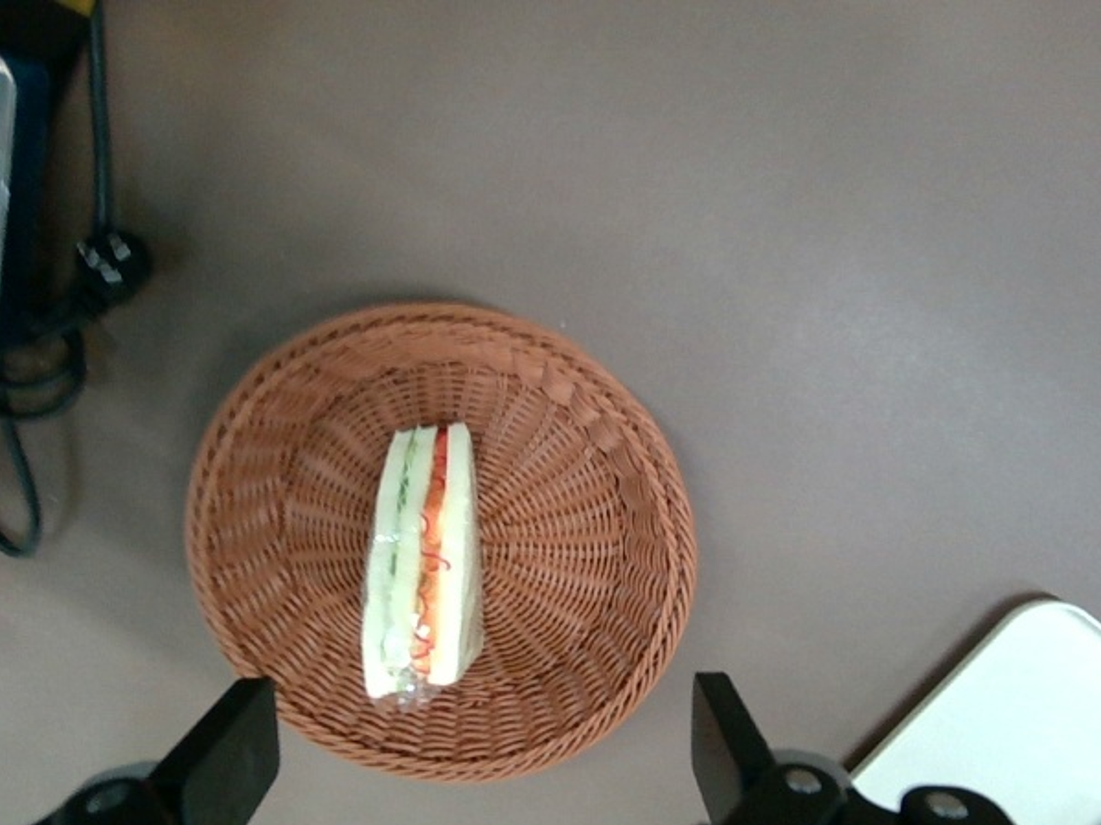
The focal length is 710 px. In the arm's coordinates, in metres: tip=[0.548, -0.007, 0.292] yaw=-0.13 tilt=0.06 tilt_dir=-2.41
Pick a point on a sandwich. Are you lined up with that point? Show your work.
Sandwich: at (423, 552)
Where the gripper would land: (569, 444)
Gap right in the picture ≈ -0.073 m
Gap up in the picture ≈ -0.042 m
Picture right, in the arm's axes = (cos(yaw), sin(yaw)) = (cos(-0.13), sin(-0.13)) = (0.992, -0.130)
Picture up, in the arm's axes = (-sin(yaw), cos(yaw)) = (0.130, 0.992)
Move = gap right × picture right + gap up × picture up = -0.073 × (0.992, -0.130) + (-0.042) × (0.130, 0.992) = (-0.078, -0.032) m
Goal = tip + move = (0.548, -0.007) + (-0.078, -0.032) = (0.470, -0.039) m
Length of the move = √((-0.078)² + (-0.032)²) = 0.084 m
Lined up (within 0.02 m)? 0.084 ≥ 0.02, so no
